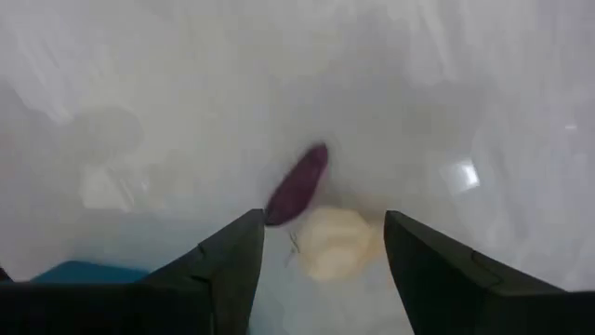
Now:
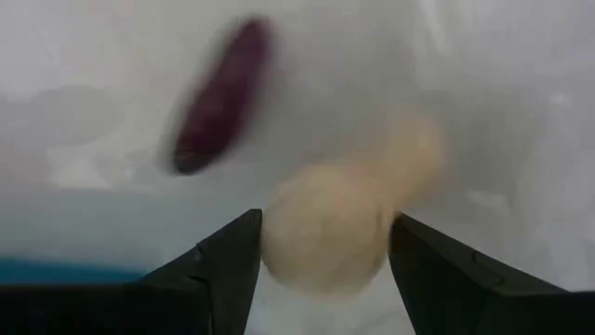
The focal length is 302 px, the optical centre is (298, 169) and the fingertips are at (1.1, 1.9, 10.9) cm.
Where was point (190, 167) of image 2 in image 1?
[276, 222]
